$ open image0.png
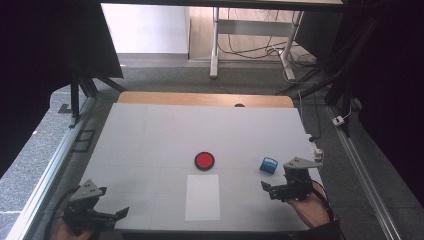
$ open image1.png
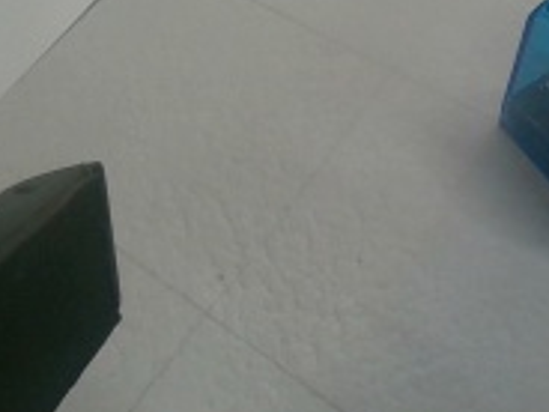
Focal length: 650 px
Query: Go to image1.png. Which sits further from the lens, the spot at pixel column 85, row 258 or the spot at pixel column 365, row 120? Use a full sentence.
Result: Out of the spot at pixel column 365, row 120 and the spot at pixel column 85, row 258, the one further from the camera is the spot at pixel column 365, row 120.
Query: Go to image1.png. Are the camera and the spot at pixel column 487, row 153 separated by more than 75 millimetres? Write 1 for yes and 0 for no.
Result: 1
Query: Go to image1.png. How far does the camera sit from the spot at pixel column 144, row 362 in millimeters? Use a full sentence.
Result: Looking through the camera, the spot at pixel column 144, row 362 is about 180 millimetres away.
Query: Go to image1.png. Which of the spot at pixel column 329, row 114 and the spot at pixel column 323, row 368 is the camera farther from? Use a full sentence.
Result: Between the spot at pixel column 329, row 114 and the spot at pixel column 323, row 368, the object deeper in the scene is the spot at pixel column 329, row 114.
